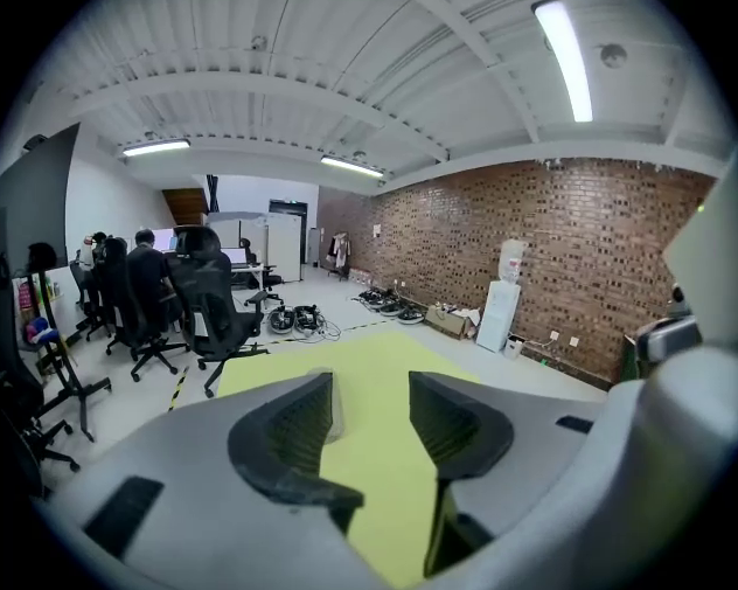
A string stretched from the spot at pixel (412, 222) to the spot at pixel (385, 287) would measure 1.54 metres.
In camera coordinates, the spot at pixel (385, 287) has a depth of 4.00 metres.
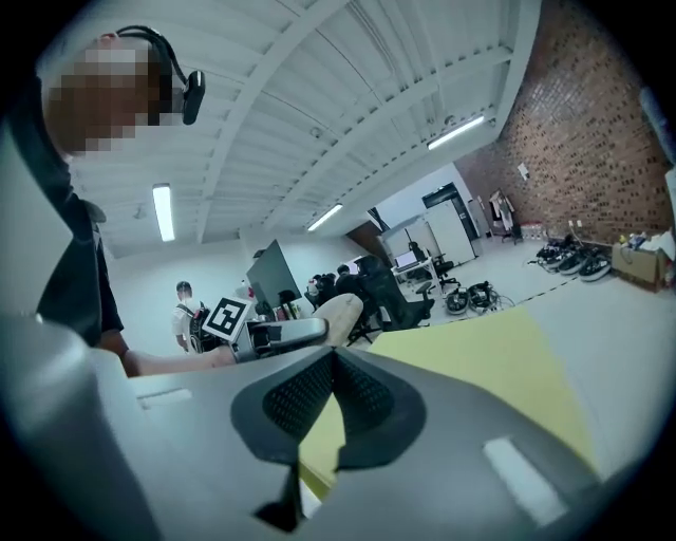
A string stretched from the spot at pixel (224, 194) to the spot at pixel (485, 272) would measure 4.84 metres.
In camera coordinates, the spot at pixel (224, 194) has a depth of 2.10 metres.
